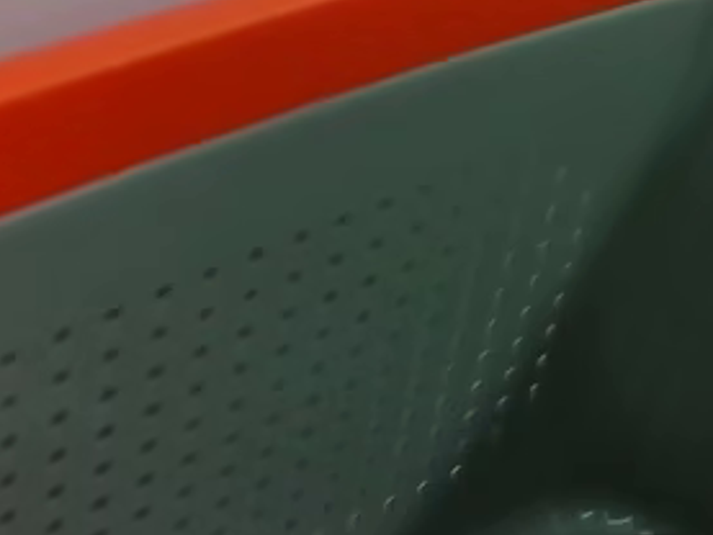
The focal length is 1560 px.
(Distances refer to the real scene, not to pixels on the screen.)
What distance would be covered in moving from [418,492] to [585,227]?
3.10 inches

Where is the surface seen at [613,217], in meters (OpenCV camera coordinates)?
(0.058, -0.011, 0.353)

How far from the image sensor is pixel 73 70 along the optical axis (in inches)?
9.00

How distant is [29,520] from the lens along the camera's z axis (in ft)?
0.934

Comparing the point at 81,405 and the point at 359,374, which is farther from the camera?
the point at 359,374

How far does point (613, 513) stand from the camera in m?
0.419

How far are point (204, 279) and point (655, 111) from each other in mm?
114

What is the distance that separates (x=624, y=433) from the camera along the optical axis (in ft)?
1.326

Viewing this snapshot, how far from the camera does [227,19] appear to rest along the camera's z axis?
0.801ft

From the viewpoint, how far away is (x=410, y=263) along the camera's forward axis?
0.313 m

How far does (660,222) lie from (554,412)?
63mm

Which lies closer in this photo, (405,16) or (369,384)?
(405,16)

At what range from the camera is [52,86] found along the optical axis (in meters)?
0.226

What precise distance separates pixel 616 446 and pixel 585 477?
1.4 centimetres

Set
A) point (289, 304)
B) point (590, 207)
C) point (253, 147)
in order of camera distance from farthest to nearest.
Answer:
point (590, 207) → point (289, 304) → point (253, 147)

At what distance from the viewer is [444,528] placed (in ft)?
1.303

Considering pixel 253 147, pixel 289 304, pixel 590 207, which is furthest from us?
pixel 590 207

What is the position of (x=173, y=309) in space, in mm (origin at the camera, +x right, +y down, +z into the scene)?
(-32, 7, 274)

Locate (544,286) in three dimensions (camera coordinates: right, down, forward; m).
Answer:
(0.043, 0.004, 0.355)

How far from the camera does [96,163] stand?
0.239m

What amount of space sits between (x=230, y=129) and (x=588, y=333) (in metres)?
0.151

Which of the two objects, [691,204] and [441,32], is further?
[691,204]

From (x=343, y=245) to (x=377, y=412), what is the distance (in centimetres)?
6.0
